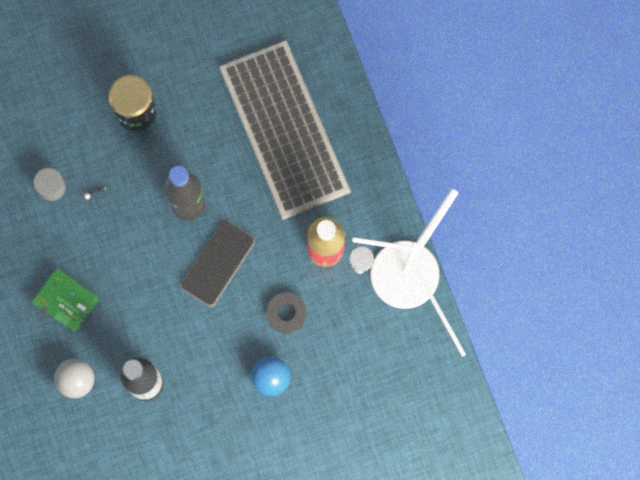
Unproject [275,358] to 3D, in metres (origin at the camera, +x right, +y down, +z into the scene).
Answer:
(-0.076, 0.203, 2.836)

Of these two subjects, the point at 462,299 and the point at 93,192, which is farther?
the point at 462,299

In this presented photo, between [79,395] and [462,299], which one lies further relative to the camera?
[462,299]

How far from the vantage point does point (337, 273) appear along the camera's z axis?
9.561 ft

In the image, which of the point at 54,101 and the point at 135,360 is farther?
the point at 54,101

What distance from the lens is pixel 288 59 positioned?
9.741 ft

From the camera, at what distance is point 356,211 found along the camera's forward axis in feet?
9.63

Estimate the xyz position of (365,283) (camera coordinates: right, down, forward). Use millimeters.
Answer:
(80, 76, 2911)

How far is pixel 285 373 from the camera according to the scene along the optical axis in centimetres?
282.4

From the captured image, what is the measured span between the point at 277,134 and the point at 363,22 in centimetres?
109.7

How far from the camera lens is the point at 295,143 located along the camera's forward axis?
9.646ft

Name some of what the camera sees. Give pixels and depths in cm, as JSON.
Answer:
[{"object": "bottle", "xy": [184, 194], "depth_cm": 276.7}]

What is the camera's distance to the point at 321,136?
2.94 meters

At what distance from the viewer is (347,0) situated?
13.067 ft

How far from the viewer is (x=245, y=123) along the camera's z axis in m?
2.95

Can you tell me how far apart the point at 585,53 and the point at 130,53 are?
1.39 m

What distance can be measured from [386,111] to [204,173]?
3.501 ft

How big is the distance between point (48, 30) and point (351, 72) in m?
0.55
